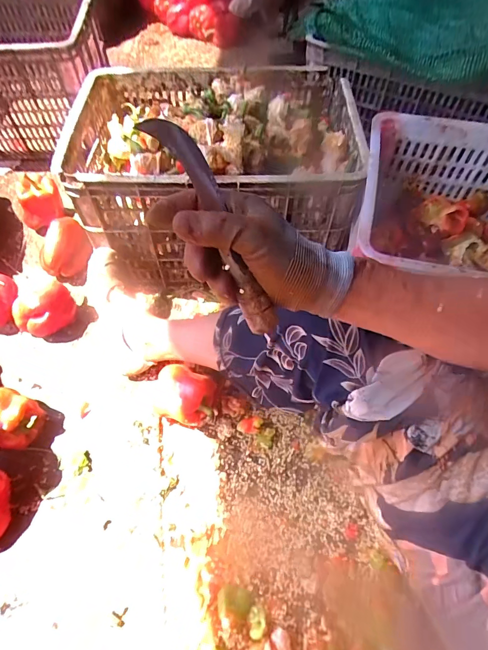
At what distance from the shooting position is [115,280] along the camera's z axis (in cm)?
70.4

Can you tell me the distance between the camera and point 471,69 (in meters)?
0.76

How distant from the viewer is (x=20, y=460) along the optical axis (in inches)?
25.81

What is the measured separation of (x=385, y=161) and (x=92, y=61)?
818mm

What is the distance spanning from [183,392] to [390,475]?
1.107 feet

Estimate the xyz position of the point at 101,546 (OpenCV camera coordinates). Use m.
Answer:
(-0.214, 0.333, 0.569)

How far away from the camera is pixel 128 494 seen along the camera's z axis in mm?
612

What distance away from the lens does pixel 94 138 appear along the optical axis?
754 mm

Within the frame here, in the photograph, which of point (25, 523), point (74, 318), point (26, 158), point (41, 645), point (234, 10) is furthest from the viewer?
point (234, 10)

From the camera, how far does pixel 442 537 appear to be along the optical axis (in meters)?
0.37

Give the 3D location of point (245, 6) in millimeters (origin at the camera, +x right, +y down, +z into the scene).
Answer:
(6, -1058, 1258)

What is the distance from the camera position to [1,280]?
745mm

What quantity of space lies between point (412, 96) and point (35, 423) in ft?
3.48

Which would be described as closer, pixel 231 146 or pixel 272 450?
pixel 231 146

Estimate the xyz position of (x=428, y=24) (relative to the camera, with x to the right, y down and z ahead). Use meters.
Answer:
(0.381, -0.622, 0.785)

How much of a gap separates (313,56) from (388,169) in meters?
0.38

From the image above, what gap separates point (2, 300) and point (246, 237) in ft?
2.20

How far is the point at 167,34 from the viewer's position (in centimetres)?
150.9

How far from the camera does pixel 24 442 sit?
2.052 ft

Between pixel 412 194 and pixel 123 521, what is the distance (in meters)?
0.82

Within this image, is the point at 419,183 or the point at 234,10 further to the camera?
the point at 234,10

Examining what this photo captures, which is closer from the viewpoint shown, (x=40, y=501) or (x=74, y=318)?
(x=40, y=501)

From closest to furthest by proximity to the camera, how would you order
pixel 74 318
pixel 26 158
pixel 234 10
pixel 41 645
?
pixel 41 645 < pixel 74 318 < pixel 26 158 < pixel 234 10
